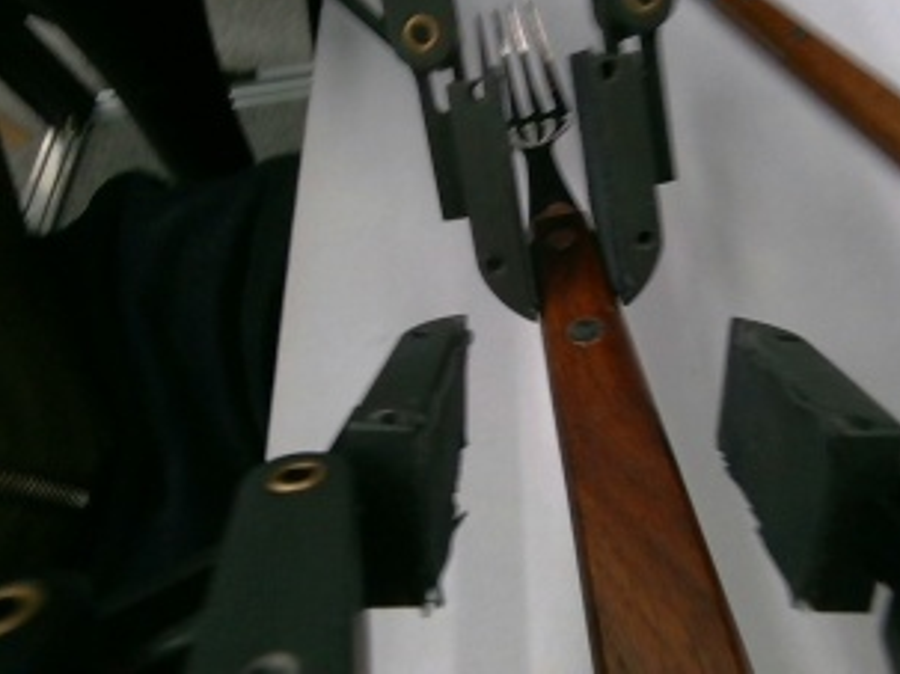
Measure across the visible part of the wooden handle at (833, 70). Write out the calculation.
Actual span ≈ 1.5 cm
Edges: (817, 92), (846, 54)
Apparent span = √((846 − 817)² + (92 − 54)²) = 48 px
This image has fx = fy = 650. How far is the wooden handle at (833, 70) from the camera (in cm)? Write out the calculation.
Depth = focal length × actual span ÷ apparent span = 650 × 1.5 ÷ 48 = 20.3 cm
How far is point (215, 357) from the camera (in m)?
0.258
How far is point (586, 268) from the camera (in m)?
0.116
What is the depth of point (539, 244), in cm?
12.1
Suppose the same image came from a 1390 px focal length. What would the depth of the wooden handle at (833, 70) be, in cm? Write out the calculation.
Depth = focal length × actual span ÷ apparent span = 1390 × 1.5 ÷ 48 = 43.4 cm
